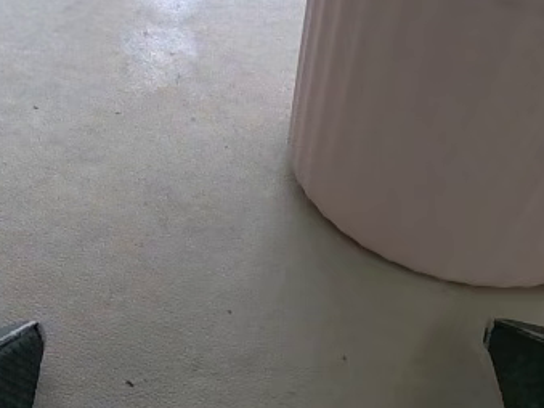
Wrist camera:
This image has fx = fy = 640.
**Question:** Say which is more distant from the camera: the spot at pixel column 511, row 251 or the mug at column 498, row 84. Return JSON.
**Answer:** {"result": "spot at pixel column 511, row 251"}

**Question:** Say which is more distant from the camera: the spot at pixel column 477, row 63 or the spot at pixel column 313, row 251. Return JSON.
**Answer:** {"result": "spot at pixel column 313, row 251"}

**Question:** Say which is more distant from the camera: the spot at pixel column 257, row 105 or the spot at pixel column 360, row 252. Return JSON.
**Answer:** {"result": "spot at pixel column 257, row 105"}

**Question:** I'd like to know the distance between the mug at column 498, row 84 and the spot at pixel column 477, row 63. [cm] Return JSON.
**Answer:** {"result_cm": 0.4}

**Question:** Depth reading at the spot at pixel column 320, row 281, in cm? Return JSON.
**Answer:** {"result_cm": 12.0}

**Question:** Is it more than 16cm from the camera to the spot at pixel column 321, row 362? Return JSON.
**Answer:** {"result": false}

